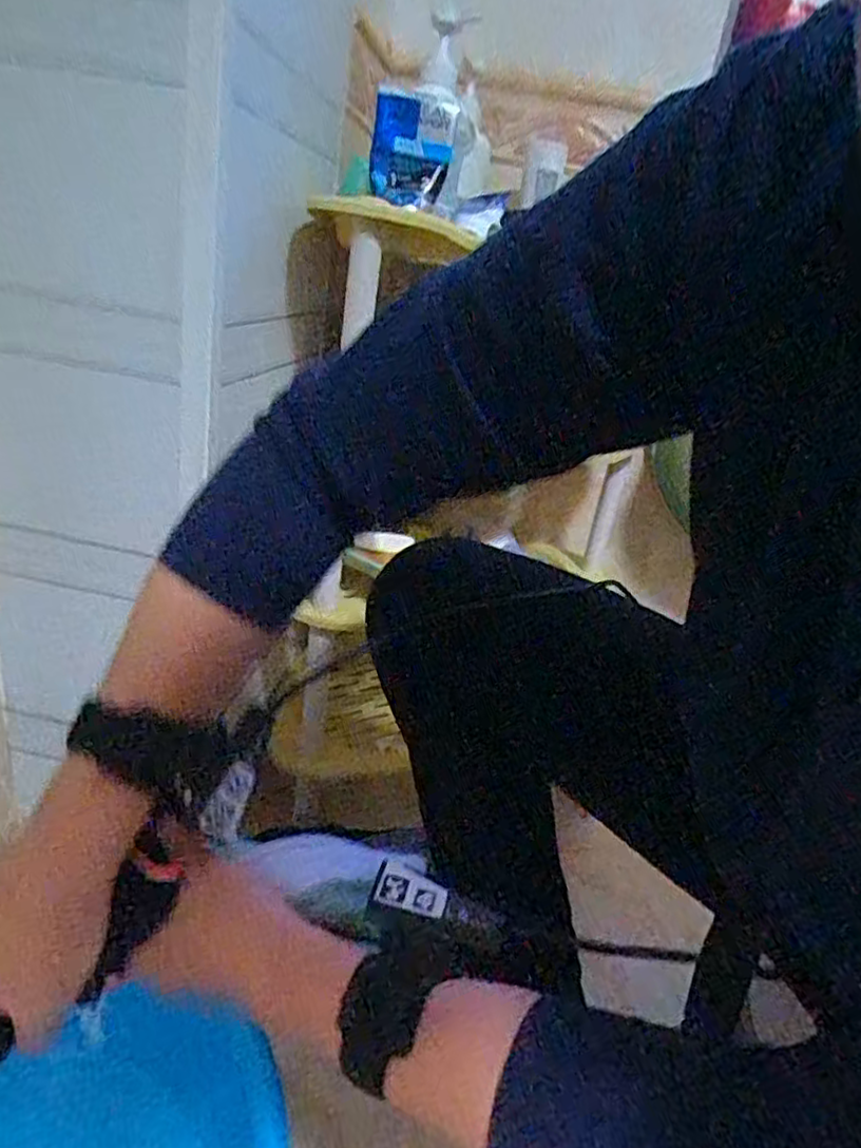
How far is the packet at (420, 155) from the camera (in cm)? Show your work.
Endpoints: (419, 89), (405, 206)
True span ≈ 10.6 cm
Apparent span = sqrt((419 - 405)^2 + (206 - 89)^2) = 118 px
Focal length ≈ 710 px
Distance = focal length * true span / apparent span = 710 * 10.6 / 118 = 63.8 cm
